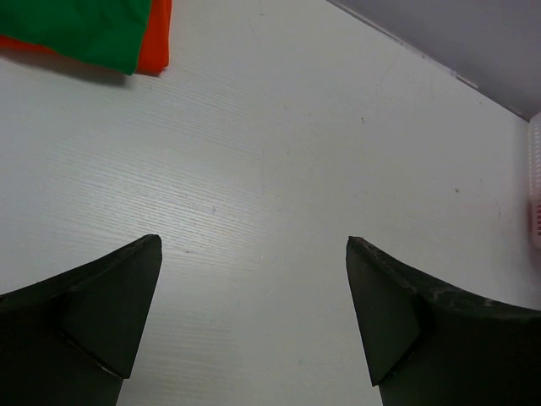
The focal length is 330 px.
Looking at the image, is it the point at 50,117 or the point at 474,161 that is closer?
the point at 50,117

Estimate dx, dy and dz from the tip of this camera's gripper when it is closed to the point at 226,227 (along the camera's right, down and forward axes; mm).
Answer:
(-35, 5, 205)

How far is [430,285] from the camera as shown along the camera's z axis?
0.089 metres

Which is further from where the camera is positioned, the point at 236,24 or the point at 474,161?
the point at 474,161

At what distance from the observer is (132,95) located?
1.113 feet

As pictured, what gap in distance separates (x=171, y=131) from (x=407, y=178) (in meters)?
0.339

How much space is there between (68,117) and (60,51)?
0.057 metres

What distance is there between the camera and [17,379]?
0.068 m

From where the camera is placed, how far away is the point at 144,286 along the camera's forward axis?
5.18 inches

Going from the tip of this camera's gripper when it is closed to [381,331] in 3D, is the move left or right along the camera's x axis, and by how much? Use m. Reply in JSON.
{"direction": "right", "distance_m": 0.042}

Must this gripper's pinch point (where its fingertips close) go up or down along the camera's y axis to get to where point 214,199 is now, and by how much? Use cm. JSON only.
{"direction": "up", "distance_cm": 2.4}

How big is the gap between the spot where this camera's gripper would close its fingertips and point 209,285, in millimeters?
202

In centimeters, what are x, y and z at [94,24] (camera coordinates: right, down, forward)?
(-14.9, -16.0, 28.9)

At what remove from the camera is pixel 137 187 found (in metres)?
0.324

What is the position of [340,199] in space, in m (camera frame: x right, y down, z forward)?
(0.098, -0.009, 0.427)

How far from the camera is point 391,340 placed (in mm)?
96

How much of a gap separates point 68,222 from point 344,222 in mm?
305

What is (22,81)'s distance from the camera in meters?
0.299

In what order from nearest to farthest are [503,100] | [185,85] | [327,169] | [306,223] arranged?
1. [185,85]
2. [306,223]
3. [327,169]
4. [503,100]

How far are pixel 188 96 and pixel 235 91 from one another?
5.7cm

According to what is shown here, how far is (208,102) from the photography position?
1.228ft

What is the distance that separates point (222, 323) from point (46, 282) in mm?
261

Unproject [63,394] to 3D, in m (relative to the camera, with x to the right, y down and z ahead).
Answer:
(-0.050, 0.047, 0.082)

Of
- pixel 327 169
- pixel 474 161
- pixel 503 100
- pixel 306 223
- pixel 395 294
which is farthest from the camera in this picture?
pixel 503 100

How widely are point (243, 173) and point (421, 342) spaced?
311 mm

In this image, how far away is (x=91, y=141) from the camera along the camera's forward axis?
31.4 cm

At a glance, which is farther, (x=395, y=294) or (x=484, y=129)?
(x=484, y=129)
